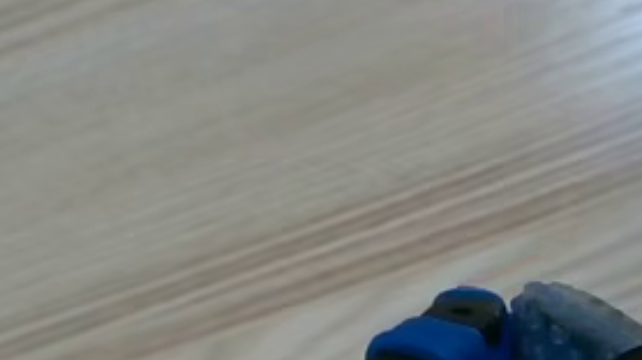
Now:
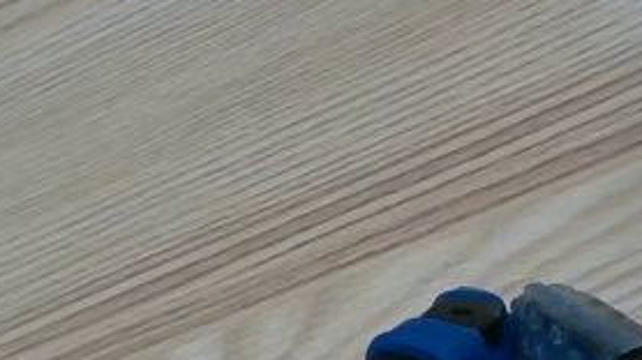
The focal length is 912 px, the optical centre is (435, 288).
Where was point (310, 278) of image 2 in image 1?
[207, 330]
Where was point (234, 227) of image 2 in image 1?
[137, 278]
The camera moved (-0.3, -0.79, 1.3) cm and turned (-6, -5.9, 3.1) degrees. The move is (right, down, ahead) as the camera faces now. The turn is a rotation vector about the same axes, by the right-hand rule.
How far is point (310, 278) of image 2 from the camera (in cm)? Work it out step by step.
Match in image 1: (207, 330)
Lens distortion: small
Corrected for the turn = (207, 330) rotated by (6, 5.9, -3.1) degrees = (305, 244)
Disparity in y = 244 - 278 = -34 px
Pixels from centre = 244 - 288 = -44 px
Depth = (focal length · move down - pixels from centre · move ahead) / disparity = (912 · (-0.79) - (-44) · 1.3) / (-34) = (-720.48 - (-57.2)) / (-34) = -663.28 / (-34) = 19.5 cm
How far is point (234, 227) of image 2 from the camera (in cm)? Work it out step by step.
Match in image 1: (137, 278)
Lens distortion: small
Corrected for the turn = (137, 278) rotated by (6, 5.9, -3.1) degrees = (234, 197)
Disparity in y = 197 - 227 = -30 px
Pixels from centre = 197 - 288 = -91 px
Depth = (focal length · move down - pixels from centre · move ahead) / disparity = (912 · (-0.79) - (-91) · 1.3) / (-30) = (-720.48 - (-118.3)) / (-30) = -602.18 / (-30) = 20.1 cm
